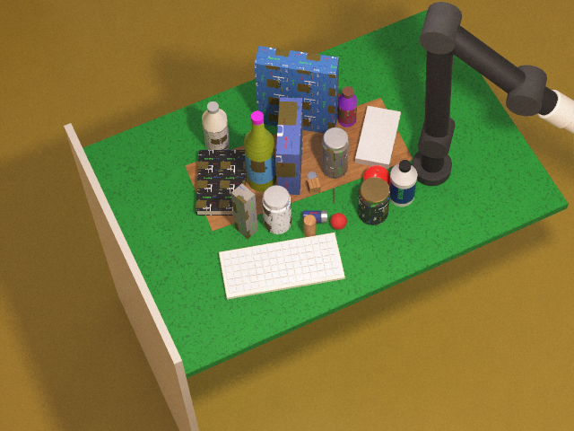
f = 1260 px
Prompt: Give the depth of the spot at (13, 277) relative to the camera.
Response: 4.22 m

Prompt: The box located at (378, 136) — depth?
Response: 3.33 m

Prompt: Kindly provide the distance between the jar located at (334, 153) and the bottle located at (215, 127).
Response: 0.32 m

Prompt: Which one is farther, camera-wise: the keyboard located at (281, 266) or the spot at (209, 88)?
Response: the spot at (209, 88)

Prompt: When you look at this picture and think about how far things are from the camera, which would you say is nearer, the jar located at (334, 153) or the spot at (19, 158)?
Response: the jar located at (334, 153)

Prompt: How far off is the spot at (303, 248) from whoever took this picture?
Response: 3.19 m

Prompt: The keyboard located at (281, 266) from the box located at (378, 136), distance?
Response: 0.45 m

